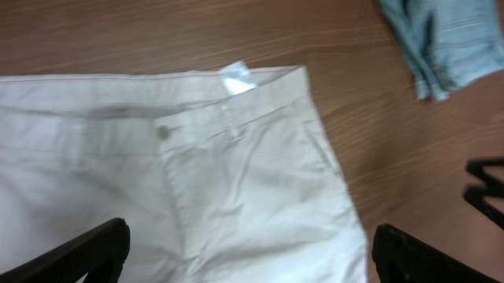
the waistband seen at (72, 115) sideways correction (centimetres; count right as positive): -20.1
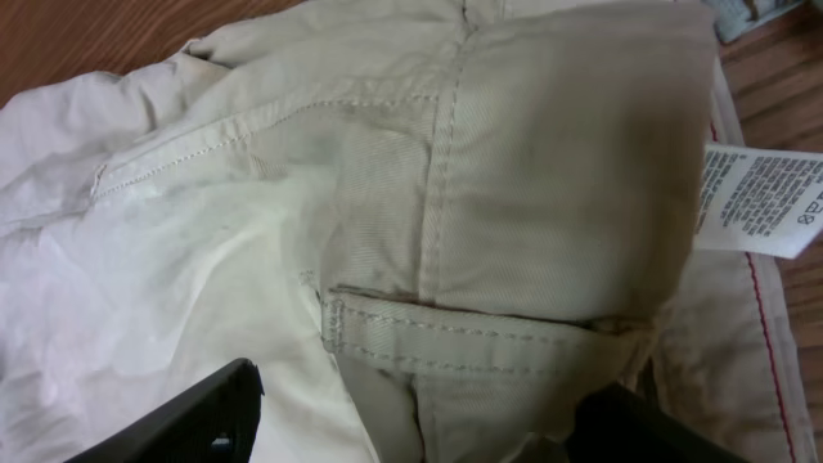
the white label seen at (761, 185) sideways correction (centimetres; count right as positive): 10.6
